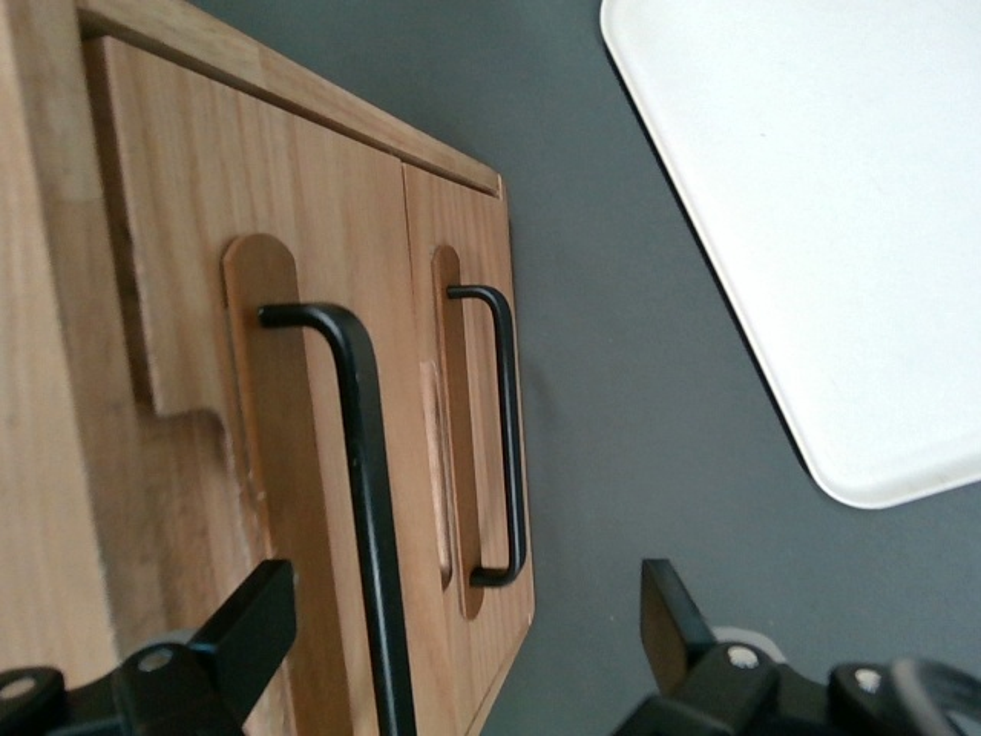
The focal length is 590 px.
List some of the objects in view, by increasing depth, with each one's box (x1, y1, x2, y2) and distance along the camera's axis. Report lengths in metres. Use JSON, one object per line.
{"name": "wooden cabinet", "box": [0, 0, 533, 734], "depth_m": 0.144}
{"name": "white tray", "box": [602, 0, 981, 508], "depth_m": 0.350}

